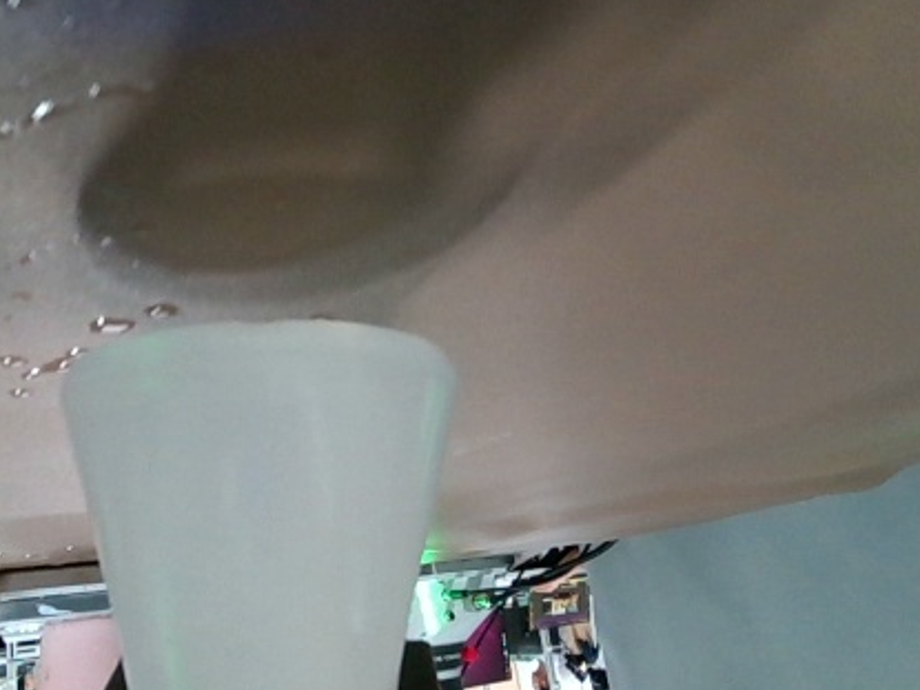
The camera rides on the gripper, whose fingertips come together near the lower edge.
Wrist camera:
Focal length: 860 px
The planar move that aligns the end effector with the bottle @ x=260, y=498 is 0 centimeters to the left and 5 centimeters up.
